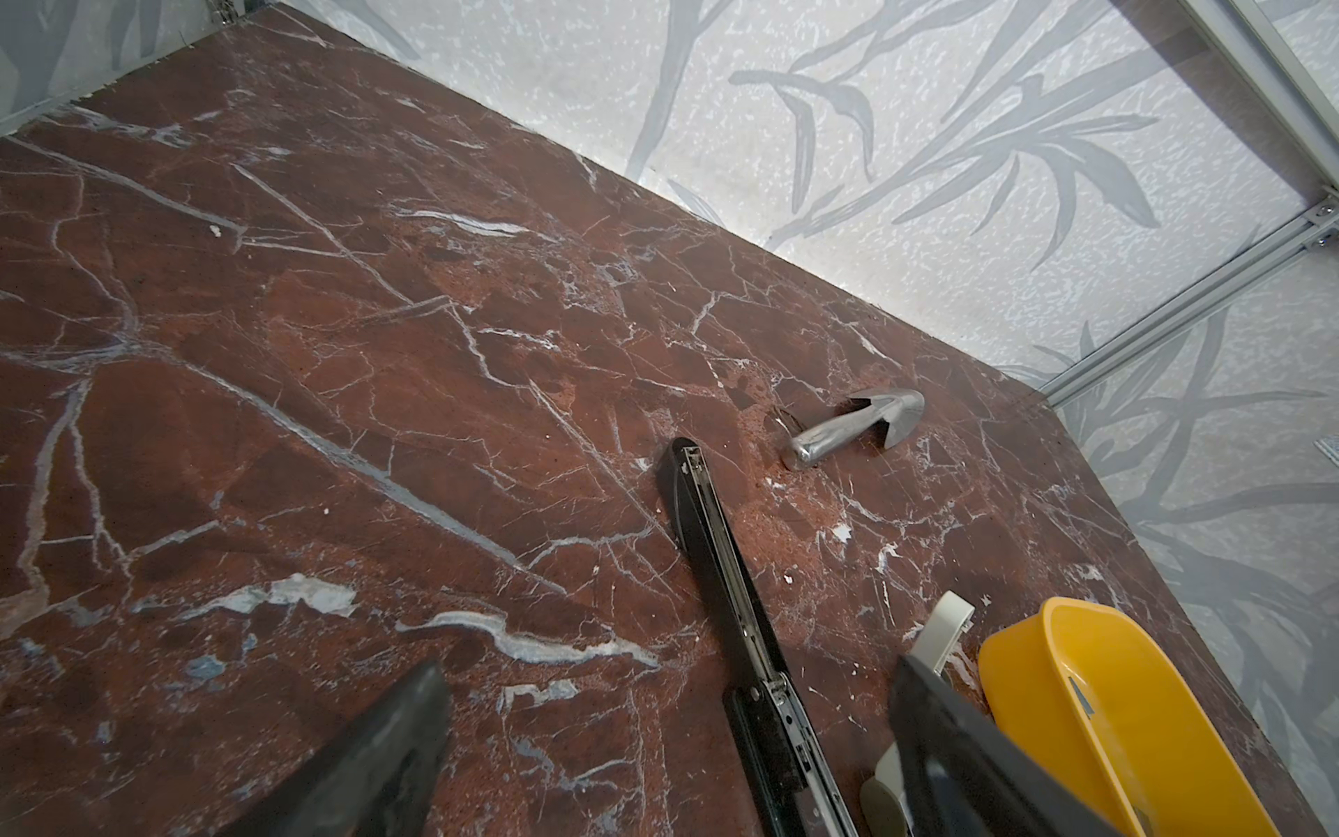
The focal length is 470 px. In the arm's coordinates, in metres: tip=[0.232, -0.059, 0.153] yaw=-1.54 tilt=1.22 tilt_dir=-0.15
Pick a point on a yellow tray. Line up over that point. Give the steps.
Yellow tray: pixel (1057, 704)
Where the gripper would land: (503, 775)
Gap right in the image ≈ 0.319 m
Gap up in the image ≈ 0.039 m
Image right, in the arm's axes = (cos(yaw), sin(yaw)) = (cos(-1.54), sin(-1.54)) = (0.031, -1.000)
Image up, in the arm's axes = (-sin(yaw), cos(yaw)) = (1.000, 0.031)
Move = gap right × image right + gap up × image up = 0.319 × (0.031, -1.000) + 0.039 × (1.000, 0.031) = (0.049, -0.318) m
New position = tip + move = (0.232, -0.059) + (0.049, -0.318) = (0.281, -0.377) m
Length of the move = √(0.049² + (-0.318)²) = 0.322 m
Already lined up (within 0.02 m)? 0.322 ≥ 0.02, so no
